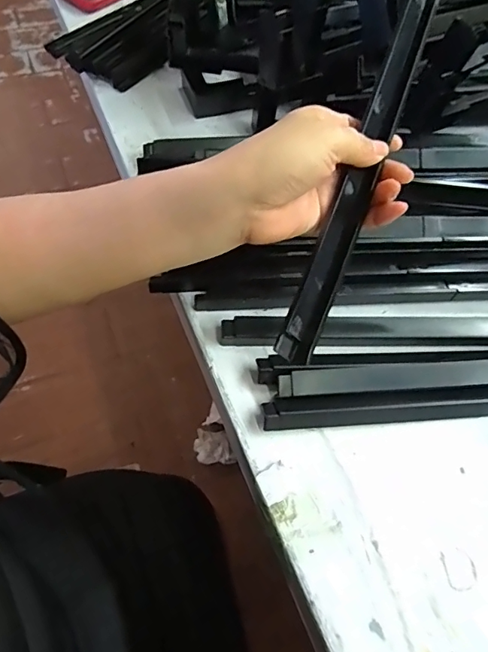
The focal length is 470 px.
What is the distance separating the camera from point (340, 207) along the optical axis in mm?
313

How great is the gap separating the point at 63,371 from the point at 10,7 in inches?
61.33

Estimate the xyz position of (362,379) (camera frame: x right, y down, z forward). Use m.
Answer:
(0.084, 0.039, 0.344)

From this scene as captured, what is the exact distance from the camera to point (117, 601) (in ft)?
1.192

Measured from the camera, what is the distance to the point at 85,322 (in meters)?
1.163

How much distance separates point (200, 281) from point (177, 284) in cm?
1.9

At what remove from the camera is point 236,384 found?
0.347 metres

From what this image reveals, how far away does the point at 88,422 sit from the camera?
106.3cm

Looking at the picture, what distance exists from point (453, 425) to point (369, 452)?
0.068 m

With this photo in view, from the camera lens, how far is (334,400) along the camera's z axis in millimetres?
335

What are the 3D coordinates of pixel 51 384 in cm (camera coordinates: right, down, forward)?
(-46.0, 14.0, 108.2)

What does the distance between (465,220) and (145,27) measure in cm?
39.6

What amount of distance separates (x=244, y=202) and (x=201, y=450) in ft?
2.826

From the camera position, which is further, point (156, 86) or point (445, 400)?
point (156, 86)

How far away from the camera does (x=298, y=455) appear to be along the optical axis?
1.064ft

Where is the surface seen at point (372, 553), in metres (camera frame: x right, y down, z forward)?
(0.081, 0.144, 0.298)

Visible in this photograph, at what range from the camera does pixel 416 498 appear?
0.320 m

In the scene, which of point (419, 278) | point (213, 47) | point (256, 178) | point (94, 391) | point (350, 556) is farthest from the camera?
point (94, 391)

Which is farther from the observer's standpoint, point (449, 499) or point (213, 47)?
point (213, 47)

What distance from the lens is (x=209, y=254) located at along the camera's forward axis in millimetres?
302

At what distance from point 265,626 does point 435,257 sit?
0.719 meters

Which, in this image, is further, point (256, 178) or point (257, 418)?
point (257, 418)

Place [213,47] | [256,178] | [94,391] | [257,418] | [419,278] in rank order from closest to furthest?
[256,178] < [257,418] < [419,278] < [213,47] < [94,391]
